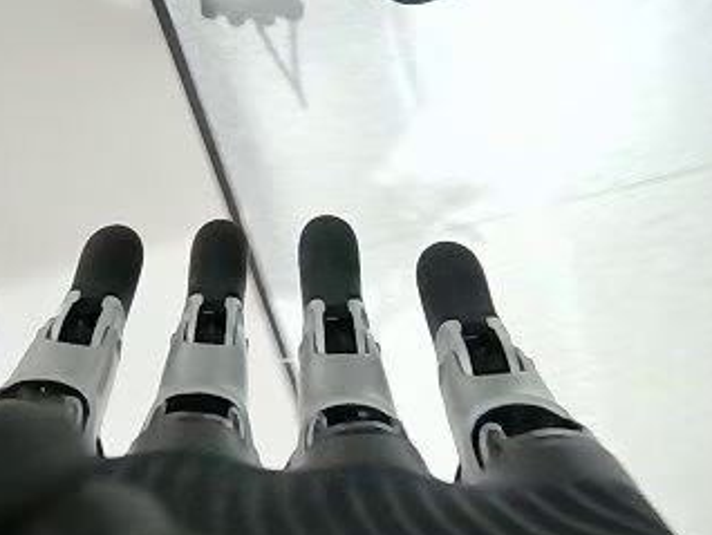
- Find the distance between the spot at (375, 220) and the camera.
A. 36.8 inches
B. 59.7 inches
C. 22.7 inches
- C.
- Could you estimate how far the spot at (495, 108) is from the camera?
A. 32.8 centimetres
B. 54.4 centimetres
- B.
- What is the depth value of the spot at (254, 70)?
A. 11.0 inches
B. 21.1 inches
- B.
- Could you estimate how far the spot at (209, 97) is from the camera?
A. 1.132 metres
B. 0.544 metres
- B.
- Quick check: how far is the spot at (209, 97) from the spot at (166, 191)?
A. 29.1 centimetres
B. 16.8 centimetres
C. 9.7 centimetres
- B.
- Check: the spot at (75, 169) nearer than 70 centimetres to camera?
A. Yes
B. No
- A.
